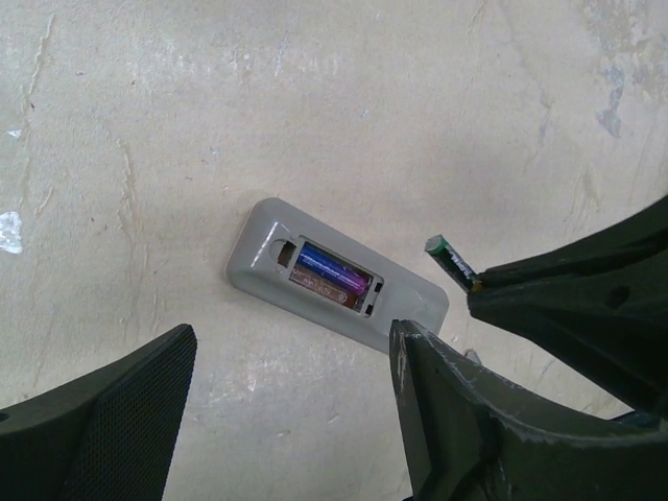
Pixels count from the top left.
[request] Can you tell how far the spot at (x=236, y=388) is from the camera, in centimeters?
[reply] 22.9 centimeters
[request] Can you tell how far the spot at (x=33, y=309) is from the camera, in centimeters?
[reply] 18.7 centimeters
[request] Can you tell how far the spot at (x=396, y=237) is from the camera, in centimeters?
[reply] 27.2 centimeters
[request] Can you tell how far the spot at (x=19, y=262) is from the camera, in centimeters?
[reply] 18.4 centimeters
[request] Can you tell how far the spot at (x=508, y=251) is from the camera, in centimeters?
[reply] 31.7 centimeters
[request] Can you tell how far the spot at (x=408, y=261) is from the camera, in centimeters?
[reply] 27.7 centimeters
